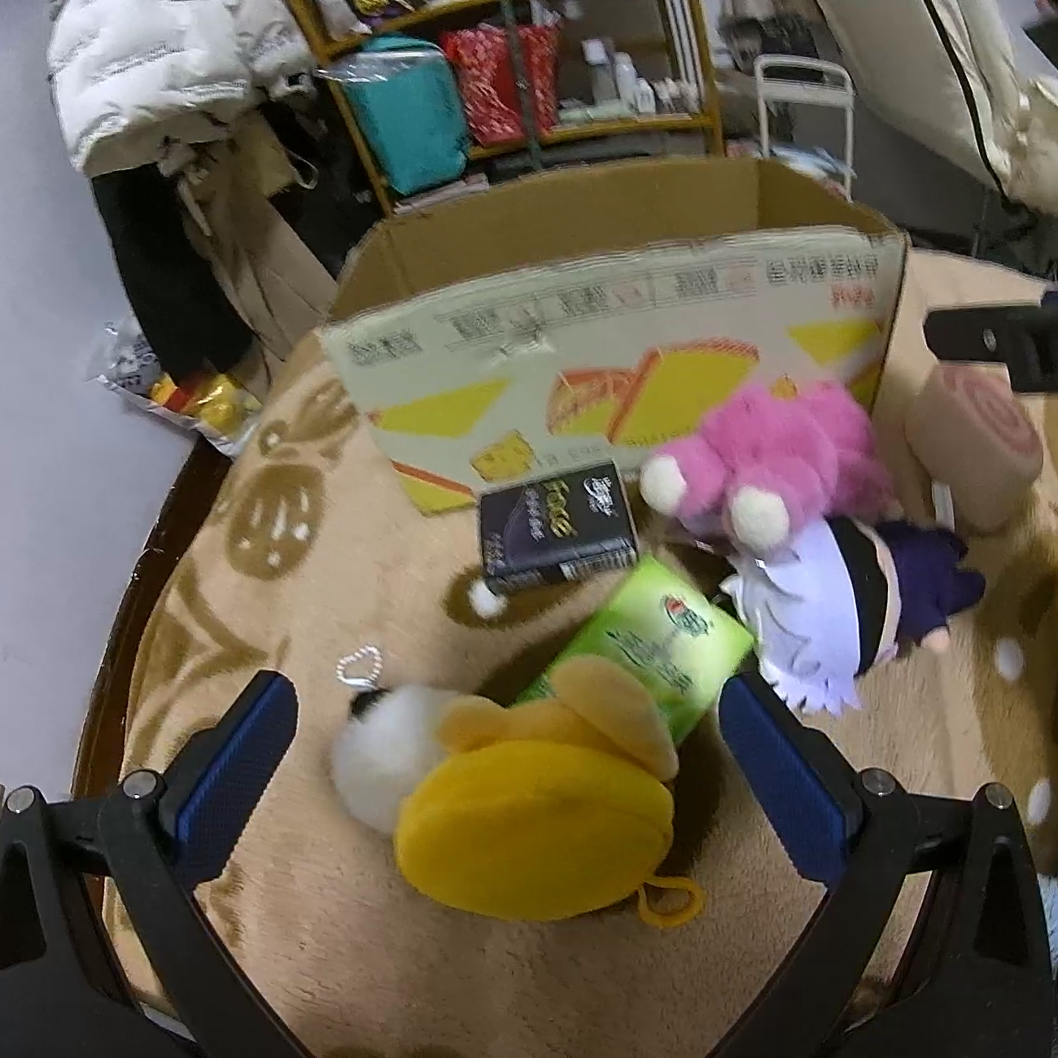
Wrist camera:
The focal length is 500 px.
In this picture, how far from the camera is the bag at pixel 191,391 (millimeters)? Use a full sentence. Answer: The estimated depth of the bag at pixel 191,391 from the camera is 837 millimeters.
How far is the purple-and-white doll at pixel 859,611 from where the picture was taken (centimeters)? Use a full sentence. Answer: The range from the camera to the purple-and-white doll at pixel 859,611 is 14.0 centimeters.
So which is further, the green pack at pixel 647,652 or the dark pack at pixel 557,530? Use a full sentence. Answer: Of the green pack at pixel 647,652 and the dark pack at pixel 557,530, the one farther from the camera is the dark pack.
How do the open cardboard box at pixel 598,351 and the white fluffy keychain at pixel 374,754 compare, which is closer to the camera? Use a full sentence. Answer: In this photo, of the open cardboard box at pixel 598,351 and the white fluffy keychain at pixel 374,754, the one closer to the camera is the white fluffy keychain.
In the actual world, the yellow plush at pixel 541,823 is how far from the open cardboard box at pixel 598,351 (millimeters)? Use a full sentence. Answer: The straight-line distance between the yellow plush at pixel 541,823 and the open cardboard box at pixel 598,351 is 161 millimeters.
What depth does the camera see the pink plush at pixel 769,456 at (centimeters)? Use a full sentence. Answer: The pink plush at pixel 769,456 is at a depth of 15.0 centimeters.
